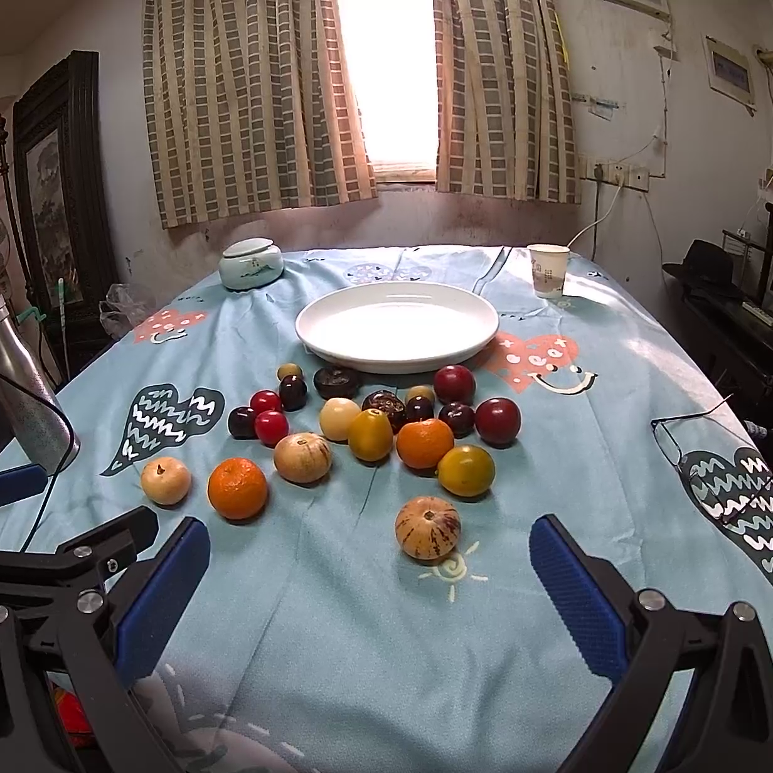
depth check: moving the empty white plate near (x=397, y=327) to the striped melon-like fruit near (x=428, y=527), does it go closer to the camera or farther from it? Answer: Closer
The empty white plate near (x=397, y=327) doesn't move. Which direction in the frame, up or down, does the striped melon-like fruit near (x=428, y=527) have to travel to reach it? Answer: Up
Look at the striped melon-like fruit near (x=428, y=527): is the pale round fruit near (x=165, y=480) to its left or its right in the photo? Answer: Left
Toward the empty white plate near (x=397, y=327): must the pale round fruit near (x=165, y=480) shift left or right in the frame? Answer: Right
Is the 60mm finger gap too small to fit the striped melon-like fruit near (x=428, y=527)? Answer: No
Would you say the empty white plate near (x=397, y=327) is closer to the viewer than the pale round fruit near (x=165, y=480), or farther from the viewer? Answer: Farther
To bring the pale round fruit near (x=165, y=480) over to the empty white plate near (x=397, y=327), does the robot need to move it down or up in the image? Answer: Up
